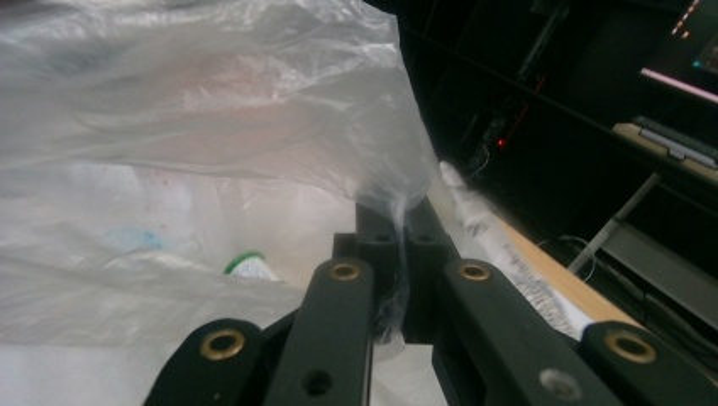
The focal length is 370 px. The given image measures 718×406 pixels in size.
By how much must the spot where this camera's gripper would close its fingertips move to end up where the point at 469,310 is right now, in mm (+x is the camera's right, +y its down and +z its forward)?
(10, 12, -50)

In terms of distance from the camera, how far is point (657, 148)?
0.98 m

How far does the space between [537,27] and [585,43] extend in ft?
0.77

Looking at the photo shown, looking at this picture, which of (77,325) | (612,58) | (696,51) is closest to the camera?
(77,325)

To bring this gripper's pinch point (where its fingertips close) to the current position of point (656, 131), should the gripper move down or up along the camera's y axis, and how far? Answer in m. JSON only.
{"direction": "up", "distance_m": 0.236}

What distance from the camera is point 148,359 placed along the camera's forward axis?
0.23 m

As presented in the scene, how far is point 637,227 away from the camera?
1.42m

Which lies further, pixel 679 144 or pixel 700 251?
pixel 700 251

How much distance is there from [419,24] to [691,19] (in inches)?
35.98

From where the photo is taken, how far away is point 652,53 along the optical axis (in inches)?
50.83

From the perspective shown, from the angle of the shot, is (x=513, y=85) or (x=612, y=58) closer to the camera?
(x=513, y=85)

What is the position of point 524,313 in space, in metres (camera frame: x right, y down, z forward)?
(0.028, 0.019, 0.061)

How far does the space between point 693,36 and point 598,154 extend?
1.611ft

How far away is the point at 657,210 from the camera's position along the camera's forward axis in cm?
135.9

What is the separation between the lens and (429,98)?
159.4cm

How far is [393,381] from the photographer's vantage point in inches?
10.68

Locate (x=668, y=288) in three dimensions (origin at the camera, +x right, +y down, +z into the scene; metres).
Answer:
(1.170, 0.324, 1.380)

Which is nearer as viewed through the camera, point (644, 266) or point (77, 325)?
point (77, 325)

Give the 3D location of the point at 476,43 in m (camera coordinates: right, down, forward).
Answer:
(0.510, -0.689, 1.580)

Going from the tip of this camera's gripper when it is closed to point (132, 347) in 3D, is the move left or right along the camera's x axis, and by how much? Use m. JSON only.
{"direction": "left", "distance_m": 0.153}

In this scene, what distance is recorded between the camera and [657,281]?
1399 mm

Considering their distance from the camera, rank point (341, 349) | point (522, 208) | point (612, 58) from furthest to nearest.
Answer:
point (522, 208), point (612, 58), point (341, 349)

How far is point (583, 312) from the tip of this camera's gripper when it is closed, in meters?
0.44

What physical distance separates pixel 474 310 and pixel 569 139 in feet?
6.24

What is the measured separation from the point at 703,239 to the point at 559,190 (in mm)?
546

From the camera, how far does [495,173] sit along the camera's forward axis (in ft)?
6.91

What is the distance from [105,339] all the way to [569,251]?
1.81 m
